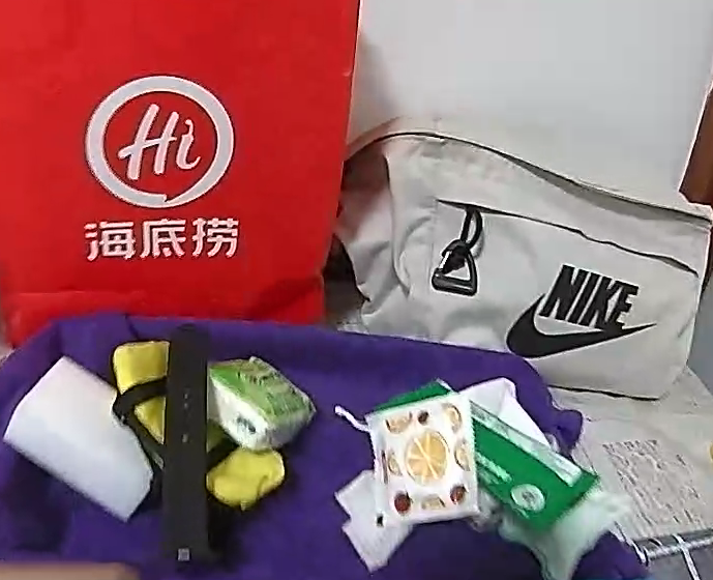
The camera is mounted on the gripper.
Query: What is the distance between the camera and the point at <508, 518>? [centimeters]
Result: around 34.2 cm
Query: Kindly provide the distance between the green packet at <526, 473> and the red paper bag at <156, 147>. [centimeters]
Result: around 27.6 cm
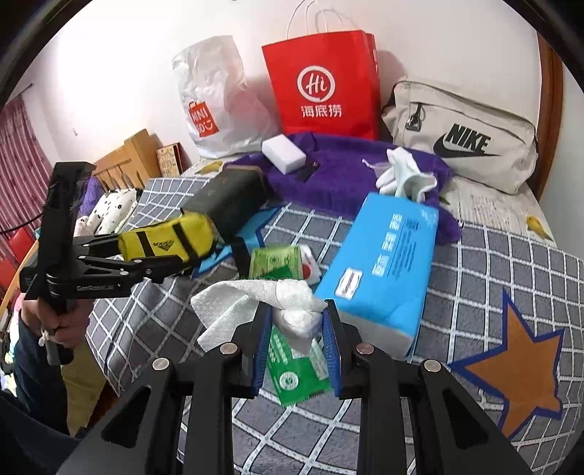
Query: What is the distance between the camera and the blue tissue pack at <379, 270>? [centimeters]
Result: around 17.3 cm
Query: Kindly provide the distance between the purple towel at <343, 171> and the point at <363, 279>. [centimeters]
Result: around 27.6 cm
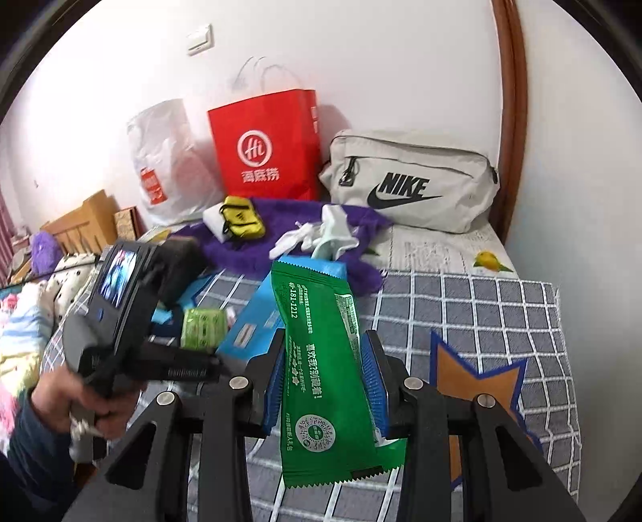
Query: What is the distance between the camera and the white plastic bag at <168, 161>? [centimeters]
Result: around 44.3 cm
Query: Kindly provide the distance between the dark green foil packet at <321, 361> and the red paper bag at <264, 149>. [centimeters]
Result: around 49.6 cm
